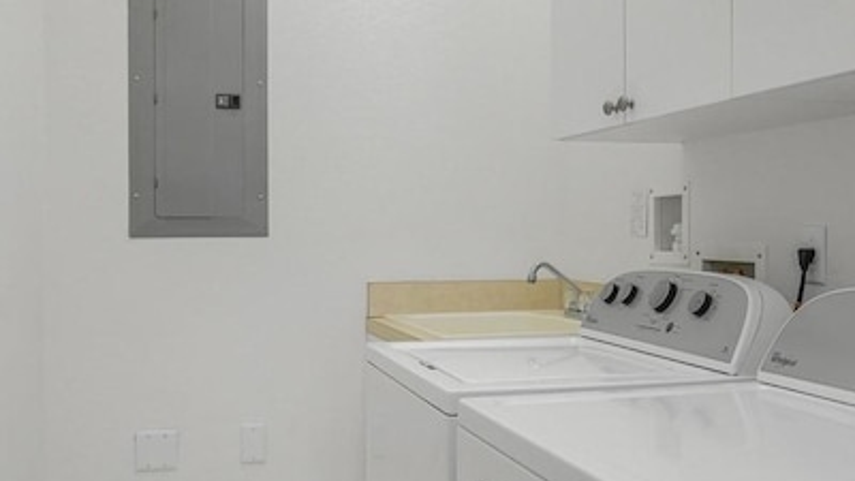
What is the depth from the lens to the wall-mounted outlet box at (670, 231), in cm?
222.7
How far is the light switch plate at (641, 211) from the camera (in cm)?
239.5
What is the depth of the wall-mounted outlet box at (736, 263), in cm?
194.1
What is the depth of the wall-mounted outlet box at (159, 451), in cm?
256.4
